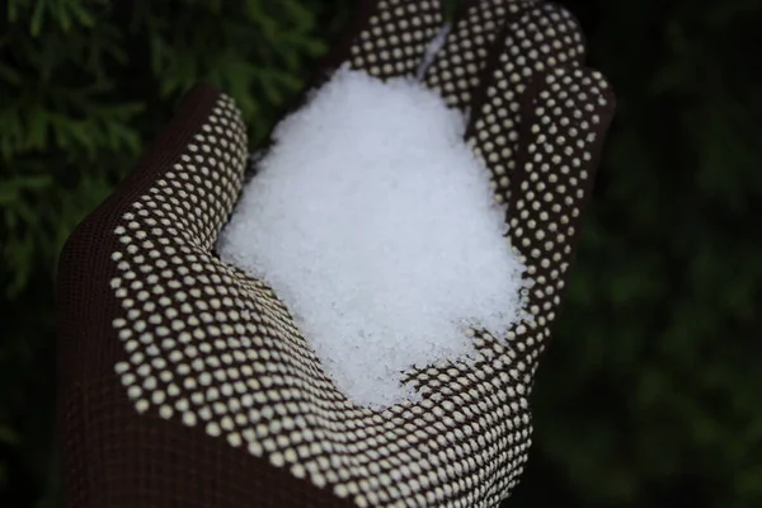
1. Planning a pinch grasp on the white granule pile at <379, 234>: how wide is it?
Approximately 8.5 centimetres
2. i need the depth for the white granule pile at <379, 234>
Approximately 31.9 centimetres
